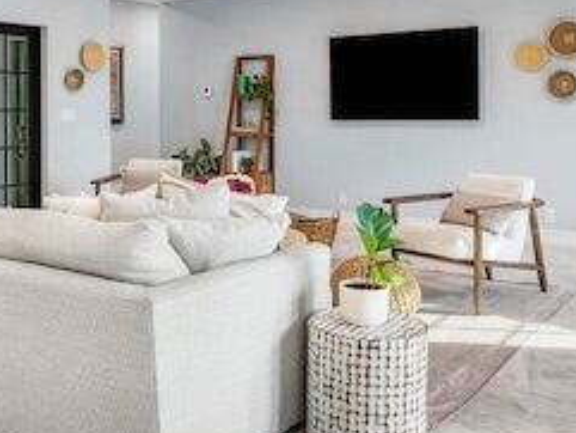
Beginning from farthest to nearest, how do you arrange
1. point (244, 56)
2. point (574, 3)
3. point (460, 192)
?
point (244, 56) → point (574, 3) → point (460, 192)

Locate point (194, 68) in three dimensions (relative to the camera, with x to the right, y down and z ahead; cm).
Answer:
(-111, -175, 885)

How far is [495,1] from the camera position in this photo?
6.98 metres

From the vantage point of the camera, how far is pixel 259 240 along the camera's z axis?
8.81ft

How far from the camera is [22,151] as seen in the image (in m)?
7.23

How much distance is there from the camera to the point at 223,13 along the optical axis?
856 cm

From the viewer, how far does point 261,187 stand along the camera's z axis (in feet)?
26.6

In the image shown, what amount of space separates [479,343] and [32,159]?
4.85m

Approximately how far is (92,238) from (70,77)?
5.47m

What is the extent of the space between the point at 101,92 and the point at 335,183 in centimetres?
262

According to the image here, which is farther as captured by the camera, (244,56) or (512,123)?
(244,56)

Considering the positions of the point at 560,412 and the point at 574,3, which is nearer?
the point at 560,412

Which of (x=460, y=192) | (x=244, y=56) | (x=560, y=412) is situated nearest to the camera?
(x=560, y=412)

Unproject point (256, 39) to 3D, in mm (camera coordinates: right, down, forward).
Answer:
(-358, -1971, 8382)

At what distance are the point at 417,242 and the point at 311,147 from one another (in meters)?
3.36

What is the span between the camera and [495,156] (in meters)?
7.20

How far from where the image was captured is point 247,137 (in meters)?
8.54

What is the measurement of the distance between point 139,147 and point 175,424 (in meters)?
8.28

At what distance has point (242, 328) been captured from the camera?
2.50 metres

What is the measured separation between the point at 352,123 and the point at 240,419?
18.6 ft

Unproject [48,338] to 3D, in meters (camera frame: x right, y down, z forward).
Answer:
(-0.75, 0.38, 2.37)

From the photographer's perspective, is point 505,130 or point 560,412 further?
point 505,130

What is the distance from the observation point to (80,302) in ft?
7.47
